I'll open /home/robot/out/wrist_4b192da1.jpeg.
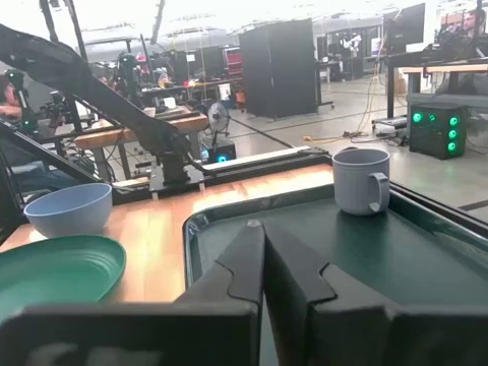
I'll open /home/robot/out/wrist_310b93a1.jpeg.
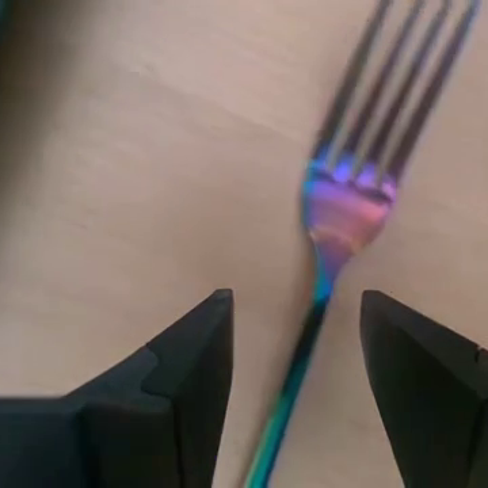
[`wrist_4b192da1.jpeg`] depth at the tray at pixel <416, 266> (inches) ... 15.4
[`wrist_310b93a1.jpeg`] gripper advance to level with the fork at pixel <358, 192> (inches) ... 0.8
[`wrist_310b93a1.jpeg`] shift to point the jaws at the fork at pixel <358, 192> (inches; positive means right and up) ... +0.6, +1.1
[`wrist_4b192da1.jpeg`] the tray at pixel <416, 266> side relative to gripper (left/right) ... right
